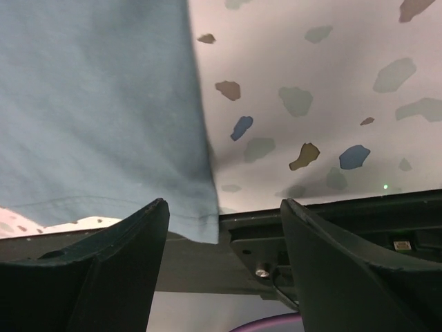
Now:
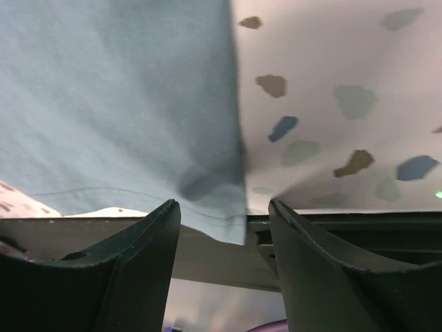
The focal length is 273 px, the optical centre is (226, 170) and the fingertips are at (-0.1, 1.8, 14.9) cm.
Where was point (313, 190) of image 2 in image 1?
[275, 184]
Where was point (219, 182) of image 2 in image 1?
[191, 182]
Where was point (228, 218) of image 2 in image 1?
[202, 218]
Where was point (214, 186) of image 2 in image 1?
[186, 186]
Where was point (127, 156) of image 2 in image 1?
[106, 162]
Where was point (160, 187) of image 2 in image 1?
[137, 191]
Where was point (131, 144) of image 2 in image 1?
[110, 150]
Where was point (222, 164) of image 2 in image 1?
[192, 165]
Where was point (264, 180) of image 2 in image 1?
[231, 178]
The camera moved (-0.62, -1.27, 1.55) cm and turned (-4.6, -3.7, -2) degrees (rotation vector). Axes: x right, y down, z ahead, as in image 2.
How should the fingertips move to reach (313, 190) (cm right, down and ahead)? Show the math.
Match in image 1: (275, 184)
Lens distortion: small
With the camera's turn undone = (275, 184) rotated by (4.6, 3.7, 2) degrees = (293, 164)
Shift in y = 164 - 190 = -26 px
Pixels from centre = 164 - 170 = -6 px
Depth = (focal length * move down - pixels from centre * move ahead) / shift = (273 * (-1.27) - (-6) * 1.55) / (-26) = (-346.71 - (-9.3)) / (-26) = -337.41 / (-26) = 13.0 cm
Right of the camera = (x - centre x) * depth / focal length = (313 - 226) * 13.0 / 273 = 4.1 cm
Down from the camera = (y - centre y) * depth / focal length = (190 - 170) * 13.0 / 273 = 1.0 cm
Offset = (right, down, depth) - fingertips = (4.1, 1.0, 13.0) - (-0.1, 1.8, 14.9) = (4.2, -0.8, -1.9) cm
Would the fingertips close on that exact spot? no
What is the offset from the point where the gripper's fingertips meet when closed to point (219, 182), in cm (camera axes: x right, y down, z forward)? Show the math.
Match in image 1: (191, 182)
Lens distortion: small
With the camera's turn undone = (191, 182) rotated by (4.6, 3.7, 2) degrees = (209, 159)
Shift in y = 159 - 182 = -23 px
Pixels from centre = 159 - 170 = -11 px
Depth = (focal length * move down - pixels from centre * move ahead) / shift = (273 * (-1.27) - (-11) * 1.55) / (-23) = (-346.71 - (-17.05)) / (-23) = -329.66 / (-23) = 14.3 cm
Right of the camera = (x - centre x) * depth / focal length = (219 - 226) * 14.3 / 273 = -0.4 cm
Down from the camera = (y - centre y) * depth / focal length = (182 - 170) * 14.3 / 273 = 0.6 cm
Offset = (right, down, depth) - fingertips = (-0.4, 0.6, 14.3) - (-0.1, 1.8, 14.9) = (-0.3, -1.2, -0.6) cm
Would the fingertips close on that exact spot? maybe
